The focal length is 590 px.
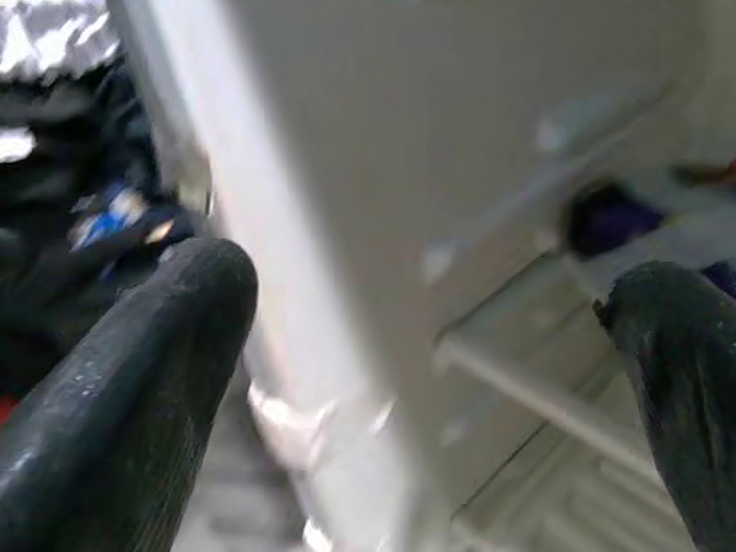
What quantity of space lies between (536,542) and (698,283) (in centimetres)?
31.6

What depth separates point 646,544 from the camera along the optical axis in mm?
337

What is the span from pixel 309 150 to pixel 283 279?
5.2 centimetres

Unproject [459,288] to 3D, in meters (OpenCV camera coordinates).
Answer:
(0.048, 0.006, 0.305)

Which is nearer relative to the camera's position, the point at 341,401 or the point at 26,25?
the point at 341,401

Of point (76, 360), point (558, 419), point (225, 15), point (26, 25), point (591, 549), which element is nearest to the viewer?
point (76, 360)

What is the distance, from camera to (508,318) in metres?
0.325

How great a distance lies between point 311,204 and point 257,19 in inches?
2.81

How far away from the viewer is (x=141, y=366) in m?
0.065

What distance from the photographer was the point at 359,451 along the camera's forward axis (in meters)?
0.312

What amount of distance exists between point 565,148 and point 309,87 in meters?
0.168

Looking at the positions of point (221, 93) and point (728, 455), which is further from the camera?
point (221, 93)

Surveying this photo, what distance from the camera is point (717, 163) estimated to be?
33.0 centimetres

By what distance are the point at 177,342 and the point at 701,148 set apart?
362 mm

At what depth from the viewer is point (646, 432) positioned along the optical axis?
9.0 cm

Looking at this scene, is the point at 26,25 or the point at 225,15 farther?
the point at 26,25

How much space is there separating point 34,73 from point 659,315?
853 mm

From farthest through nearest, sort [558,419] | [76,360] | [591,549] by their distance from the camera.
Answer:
[591,549] > [558,419] > [76,360]

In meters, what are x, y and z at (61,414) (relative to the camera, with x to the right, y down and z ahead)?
(-0.030, 0.014, 0.058)

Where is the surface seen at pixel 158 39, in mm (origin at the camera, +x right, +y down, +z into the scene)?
(-61, -68, 168)

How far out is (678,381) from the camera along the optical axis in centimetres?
7.8

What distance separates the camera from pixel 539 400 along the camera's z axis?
25.6 cm

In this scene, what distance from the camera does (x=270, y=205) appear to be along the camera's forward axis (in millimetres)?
213
